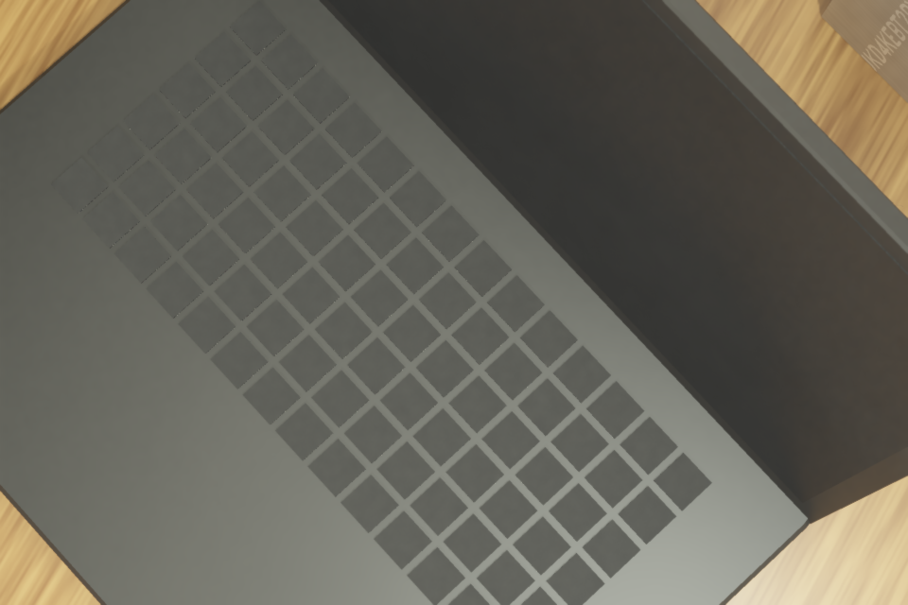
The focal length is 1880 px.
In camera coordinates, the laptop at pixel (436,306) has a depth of 740 millimeters.
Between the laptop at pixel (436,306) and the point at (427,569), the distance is 102 millimeters.
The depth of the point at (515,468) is 732 millimeters.
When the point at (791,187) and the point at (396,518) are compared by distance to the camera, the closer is the point at (791,187).
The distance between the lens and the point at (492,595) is 725 millimeters.
